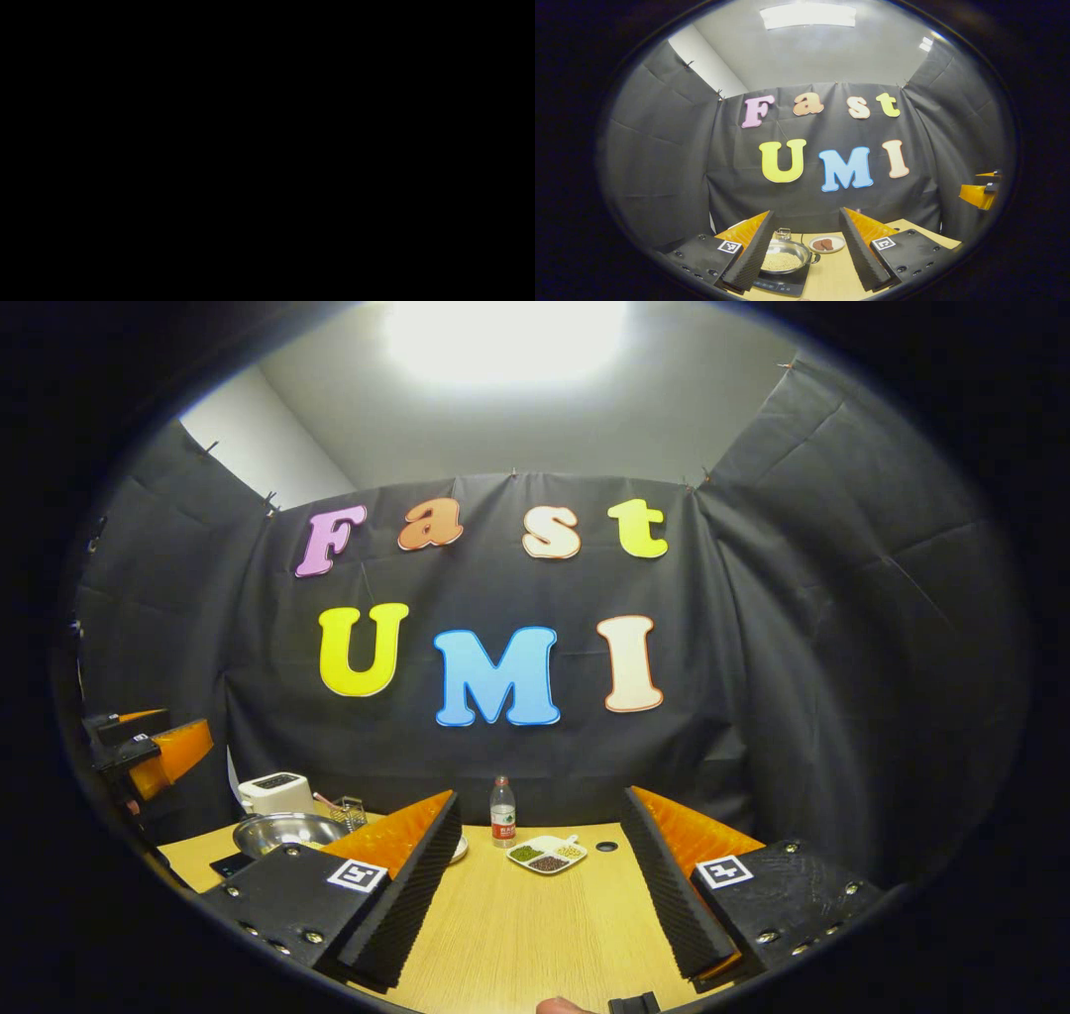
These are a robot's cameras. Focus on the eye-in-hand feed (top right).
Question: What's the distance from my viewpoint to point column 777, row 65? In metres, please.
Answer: 2.174 metres

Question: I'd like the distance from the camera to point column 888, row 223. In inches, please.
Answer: 27.5 inches

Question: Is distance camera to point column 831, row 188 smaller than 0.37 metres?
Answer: No

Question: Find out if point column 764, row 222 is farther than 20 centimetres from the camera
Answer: No

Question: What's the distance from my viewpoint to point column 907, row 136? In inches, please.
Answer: 32.7 inches

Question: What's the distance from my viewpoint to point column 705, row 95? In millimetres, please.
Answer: 949 millimetres

